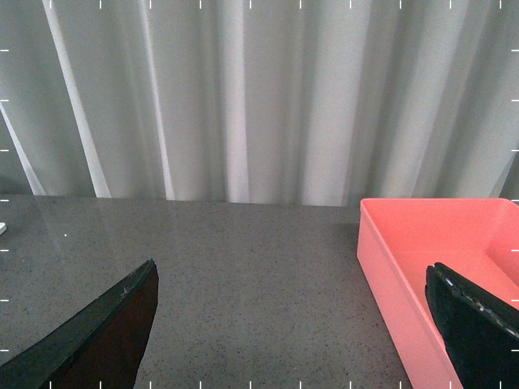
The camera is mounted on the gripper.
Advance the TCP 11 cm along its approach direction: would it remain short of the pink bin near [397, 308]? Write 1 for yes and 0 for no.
1
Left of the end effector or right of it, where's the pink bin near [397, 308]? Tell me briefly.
The pink bin near [397, 308]? right.
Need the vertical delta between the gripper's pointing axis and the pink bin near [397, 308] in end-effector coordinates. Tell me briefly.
Just 23.3 cm down.
